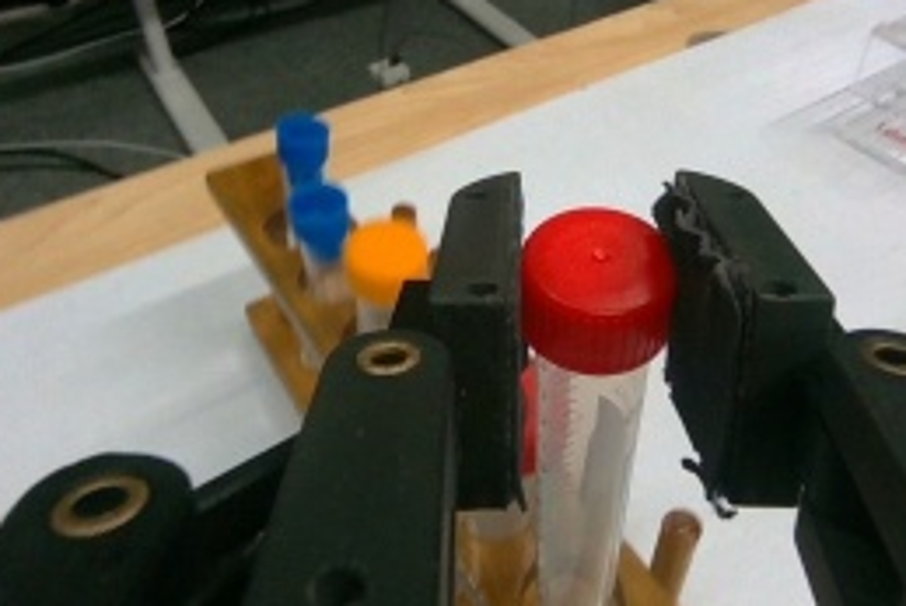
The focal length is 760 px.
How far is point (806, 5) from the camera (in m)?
0.604
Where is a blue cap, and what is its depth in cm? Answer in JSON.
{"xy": [316, 201], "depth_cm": 21.2}
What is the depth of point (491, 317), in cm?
7.5
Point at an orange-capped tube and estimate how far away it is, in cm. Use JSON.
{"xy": [386, 243], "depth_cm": 19.2}
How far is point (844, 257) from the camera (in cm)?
38.0
